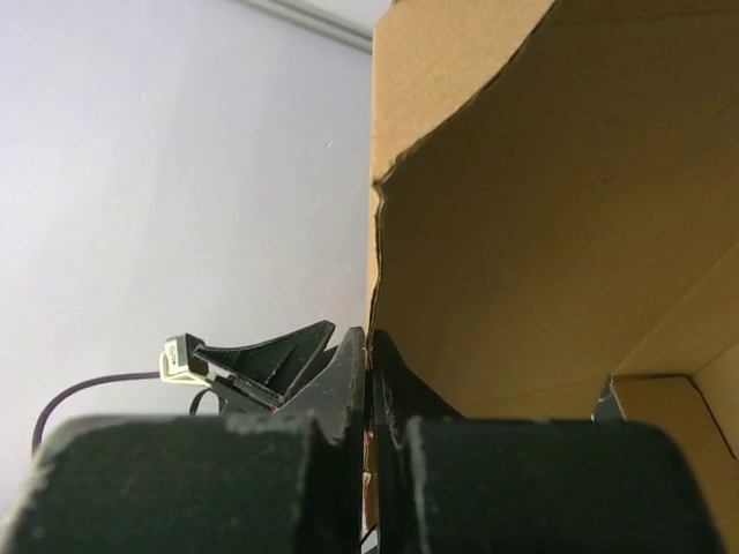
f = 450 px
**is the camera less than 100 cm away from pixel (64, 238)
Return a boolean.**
True

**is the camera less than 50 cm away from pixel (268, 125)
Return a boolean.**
False

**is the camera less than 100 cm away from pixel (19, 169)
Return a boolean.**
True

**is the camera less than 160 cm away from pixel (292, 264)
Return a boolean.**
True

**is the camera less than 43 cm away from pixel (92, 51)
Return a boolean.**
False

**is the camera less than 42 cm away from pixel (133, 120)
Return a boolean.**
False

